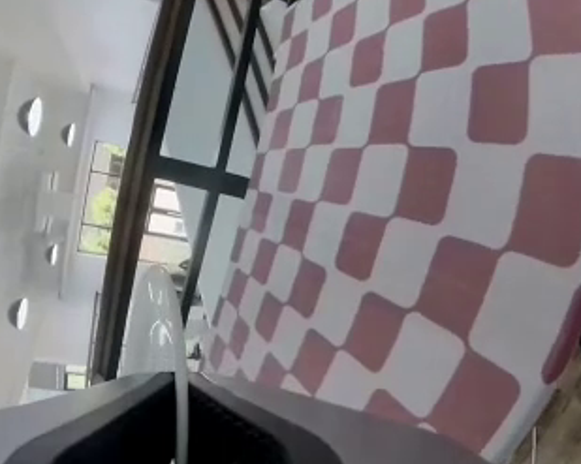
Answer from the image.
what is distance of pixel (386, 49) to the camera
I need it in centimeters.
37.9 centimeters
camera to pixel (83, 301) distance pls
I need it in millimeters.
4994 millimeters
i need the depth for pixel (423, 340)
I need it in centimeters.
29.6 centimeters
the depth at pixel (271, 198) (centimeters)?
57.6 centimeters
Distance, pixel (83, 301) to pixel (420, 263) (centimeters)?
670.9 centimeters
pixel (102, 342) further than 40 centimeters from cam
yes
